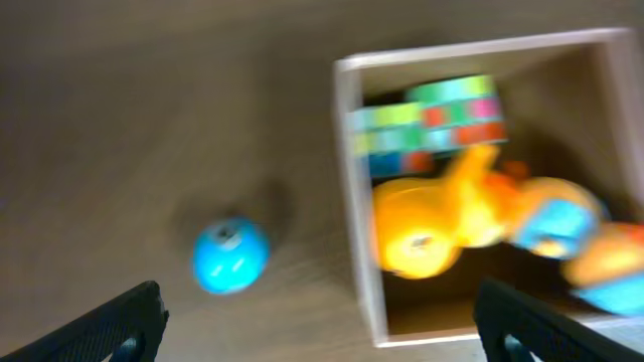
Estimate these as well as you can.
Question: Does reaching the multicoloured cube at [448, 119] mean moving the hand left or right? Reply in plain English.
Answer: Relative to the gripper, the multicoloured cube at [448, 119] is on the right.

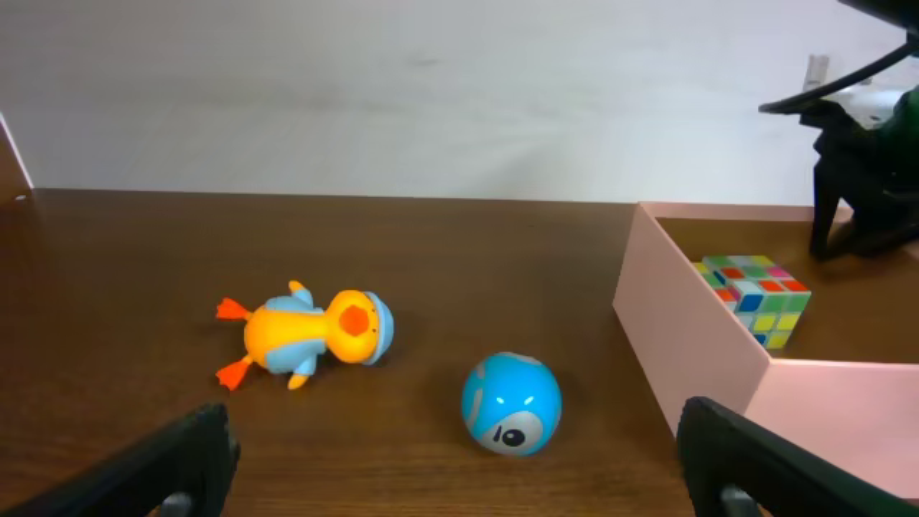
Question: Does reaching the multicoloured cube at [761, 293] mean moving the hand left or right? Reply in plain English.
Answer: Relative to the gripper, the multicoloured cube at [761, 293] is on the right.

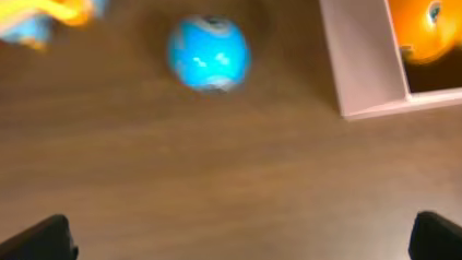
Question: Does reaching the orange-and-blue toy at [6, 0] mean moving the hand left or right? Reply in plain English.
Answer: Relative to the gripper, the orange-and-blue toy at [6, 0] is on the left.

